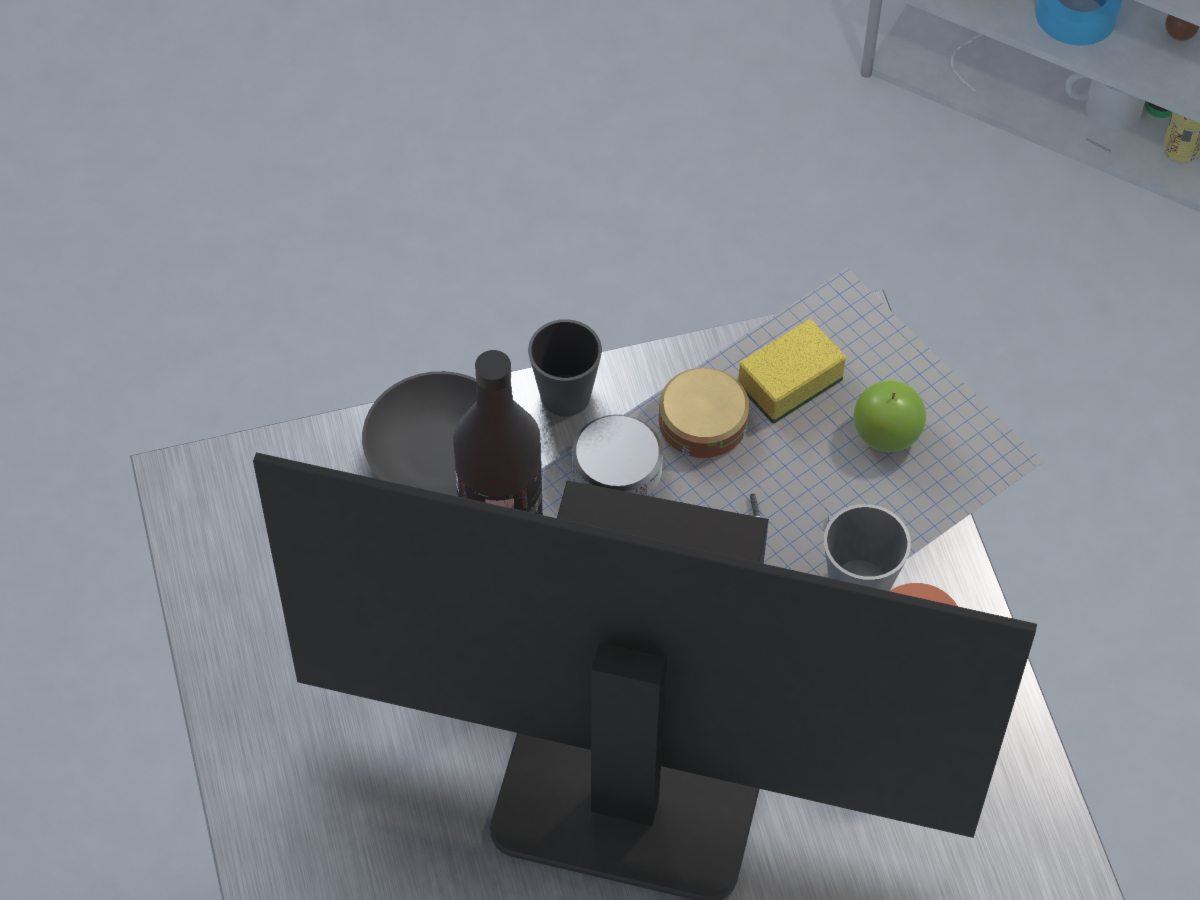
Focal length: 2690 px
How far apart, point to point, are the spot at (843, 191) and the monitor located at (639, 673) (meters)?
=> ~1.84 m
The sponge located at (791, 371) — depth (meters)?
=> ~2.55 m
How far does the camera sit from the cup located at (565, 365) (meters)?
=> ~2.58 m
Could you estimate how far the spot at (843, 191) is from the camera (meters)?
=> ~3.84 m
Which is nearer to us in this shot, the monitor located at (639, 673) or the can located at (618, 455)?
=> the monitor
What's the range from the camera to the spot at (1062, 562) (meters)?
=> ~3.52 m
